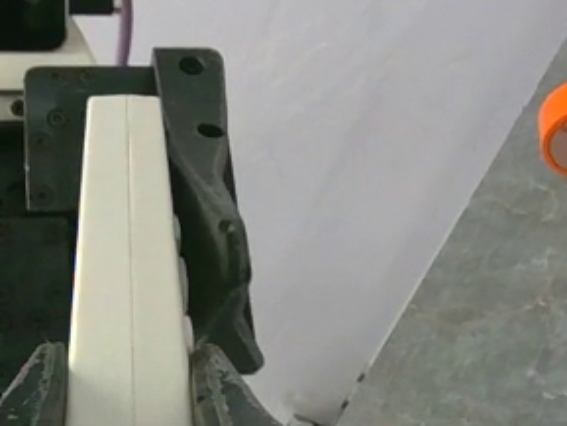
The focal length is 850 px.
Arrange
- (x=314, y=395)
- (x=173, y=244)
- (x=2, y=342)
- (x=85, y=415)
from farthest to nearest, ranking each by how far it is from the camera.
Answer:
(x=314, y=395) > (x=2, y=342) > (x=173, y=244) > (x=85, y=415)

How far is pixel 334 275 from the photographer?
0.803m

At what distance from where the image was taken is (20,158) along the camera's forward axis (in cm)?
25.0

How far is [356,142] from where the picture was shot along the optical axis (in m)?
0.781

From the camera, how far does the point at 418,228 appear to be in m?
0.807

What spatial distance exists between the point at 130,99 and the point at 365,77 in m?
0.577

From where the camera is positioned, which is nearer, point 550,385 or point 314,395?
point 550,385

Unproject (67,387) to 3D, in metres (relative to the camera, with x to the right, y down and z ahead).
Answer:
(-0.032, 0.026, 0.122)

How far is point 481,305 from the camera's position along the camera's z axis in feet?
2.053

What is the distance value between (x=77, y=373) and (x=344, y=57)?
0.663 meters

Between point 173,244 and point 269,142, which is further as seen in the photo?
point 269,142

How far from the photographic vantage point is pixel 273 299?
800 mm

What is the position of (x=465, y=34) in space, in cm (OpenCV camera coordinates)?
(15.3, -15.3, 77.8)

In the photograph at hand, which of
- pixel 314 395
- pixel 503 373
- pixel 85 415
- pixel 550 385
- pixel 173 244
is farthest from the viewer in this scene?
pixel 314 395

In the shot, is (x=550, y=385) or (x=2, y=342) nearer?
(x=2, y=342)

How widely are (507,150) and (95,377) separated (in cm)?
62.3

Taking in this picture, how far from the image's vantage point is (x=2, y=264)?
228 millimetres

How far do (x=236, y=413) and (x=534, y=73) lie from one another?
0.735 meters

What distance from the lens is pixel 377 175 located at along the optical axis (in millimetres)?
790

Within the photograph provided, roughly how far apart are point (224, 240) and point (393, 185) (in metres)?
0.628

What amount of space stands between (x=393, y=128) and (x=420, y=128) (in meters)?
0.024

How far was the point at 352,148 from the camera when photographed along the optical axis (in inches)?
30.75

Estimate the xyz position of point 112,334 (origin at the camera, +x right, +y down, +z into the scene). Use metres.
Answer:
(-0.028, 0.020, 0.134)
